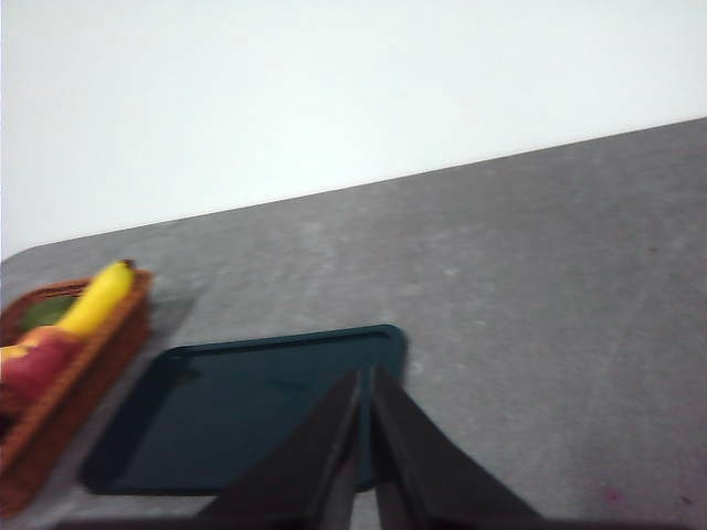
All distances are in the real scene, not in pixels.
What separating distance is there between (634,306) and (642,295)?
0.054 ft

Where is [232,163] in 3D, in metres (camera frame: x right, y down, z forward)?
(-0.204, -0.157, 0.785)

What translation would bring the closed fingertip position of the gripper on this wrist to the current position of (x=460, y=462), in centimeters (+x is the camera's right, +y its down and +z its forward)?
(1.5, 0.2, -4.4)

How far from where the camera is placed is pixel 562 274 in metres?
0.467

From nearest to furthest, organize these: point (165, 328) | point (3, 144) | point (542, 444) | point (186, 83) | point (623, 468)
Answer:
point (623, 468)
point (542, 444)
point (165, 328)
point (186, 83)
point (3, 144)

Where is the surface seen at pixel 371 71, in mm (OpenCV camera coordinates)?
(13, -261, 677)

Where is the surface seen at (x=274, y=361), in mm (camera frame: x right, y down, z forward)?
(-83, 93, 469)

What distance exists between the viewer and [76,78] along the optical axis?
74.5 cm

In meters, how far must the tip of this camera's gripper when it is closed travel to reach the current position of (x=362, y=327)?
0.348

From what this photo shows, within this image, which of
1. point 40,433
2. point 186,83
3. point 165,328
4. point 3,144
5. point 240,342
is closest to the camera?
point 40,433

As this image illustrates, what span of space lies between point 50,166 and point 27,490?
0.611 meters

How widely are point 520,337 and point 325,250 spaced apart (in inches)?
11.56

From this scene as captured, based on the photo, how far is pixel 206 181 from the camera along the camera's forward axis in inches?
31.91

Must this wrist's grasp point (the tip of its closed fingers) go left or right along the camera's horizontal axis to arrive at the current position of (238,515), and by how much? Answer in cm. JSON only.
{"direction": "left", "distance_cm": 1.7}

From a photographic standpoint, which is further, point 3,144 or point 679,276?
point 3,144

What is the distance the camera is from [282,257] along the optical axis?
0.648 meters

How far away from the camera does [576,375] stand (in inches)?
14.41

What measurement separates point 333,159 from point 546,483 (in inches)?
22.04

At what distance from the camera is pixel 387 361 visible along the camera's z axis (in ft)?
1.402

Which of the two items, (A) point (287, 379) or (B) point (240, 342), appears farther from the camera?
(B) point (240, 342)

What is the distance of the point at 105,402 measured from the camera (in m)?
0.491

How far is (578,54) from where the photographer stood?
63.1 centimetres

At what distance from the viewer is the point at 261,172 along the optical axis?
2.582 feet

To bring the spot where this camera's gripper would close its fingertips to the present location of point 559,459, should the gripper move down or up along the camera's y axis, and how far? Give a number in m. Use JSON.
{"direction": "down", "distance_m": 0.095}

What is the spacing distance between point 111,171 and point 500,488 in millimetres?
890

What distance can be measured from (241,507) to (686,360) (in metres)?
0.375

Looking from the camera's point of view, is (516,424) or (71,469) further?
(71,469)
